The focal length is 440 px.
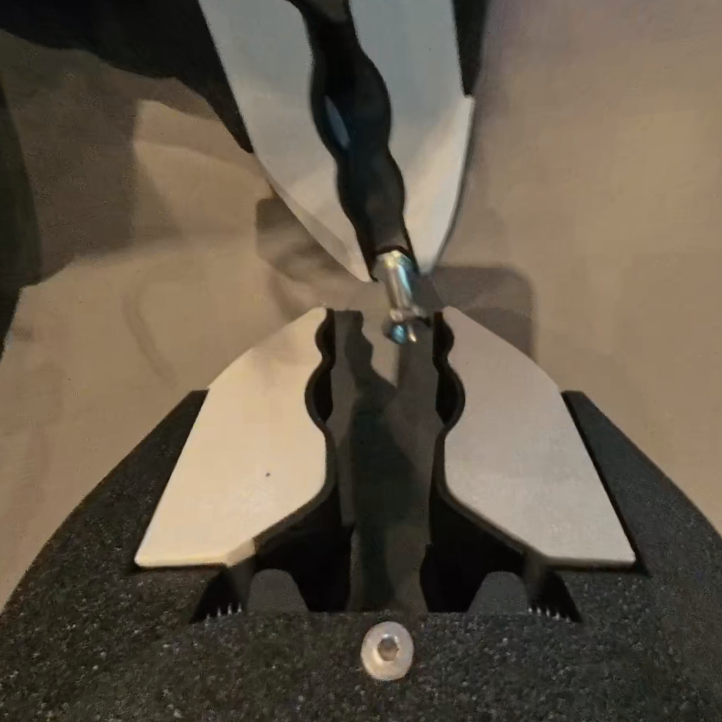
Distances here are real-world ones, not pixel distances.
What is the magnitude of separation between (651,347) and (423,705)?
0.508 feet

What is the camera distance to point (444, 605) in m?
0.140

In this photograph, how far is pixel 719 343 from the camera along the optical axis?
0.153m

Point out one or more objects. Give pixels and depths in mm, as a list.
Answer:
- nut (402, 320): 139 mm
- bolt (397, 286): 144 mm

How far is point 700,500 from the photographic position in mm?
142

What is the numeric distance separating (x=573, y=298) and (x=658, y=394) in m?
0.046

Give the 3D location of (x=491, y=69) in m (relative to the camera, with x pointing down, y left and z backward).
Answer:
(-0.129, -0.058, -0.185)

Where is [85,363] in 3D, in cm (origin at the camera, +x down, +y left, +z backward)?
(0.0, 9.9, -16.5)

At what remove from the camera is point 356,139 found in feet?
0.594

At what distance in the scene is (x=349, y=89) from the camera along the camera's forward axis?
0.185 metres

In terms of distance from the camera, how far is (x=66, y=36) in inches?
7.90

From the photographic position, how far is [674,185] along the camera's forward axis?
168mm

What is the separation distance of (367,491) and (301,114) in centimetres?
12.1

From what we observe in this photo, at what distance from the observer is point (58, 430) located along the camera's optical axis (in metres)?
0.160

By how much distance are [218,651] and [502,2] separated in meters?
0.257
